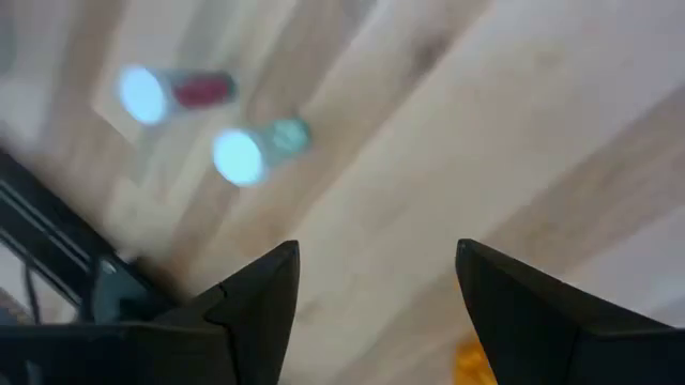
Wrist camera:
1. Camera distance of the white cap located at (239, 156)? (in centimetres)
16.0 cm
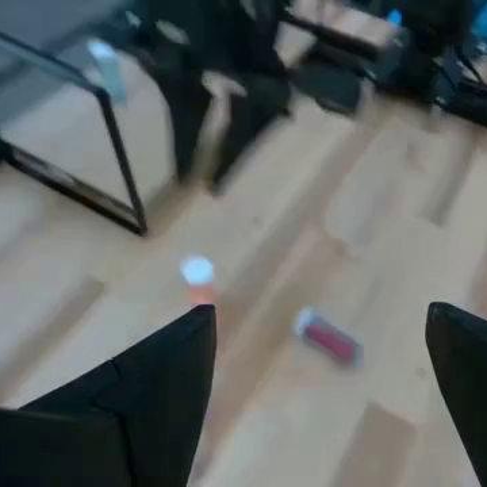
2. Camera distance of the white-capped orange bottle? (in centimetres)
38.0 cm
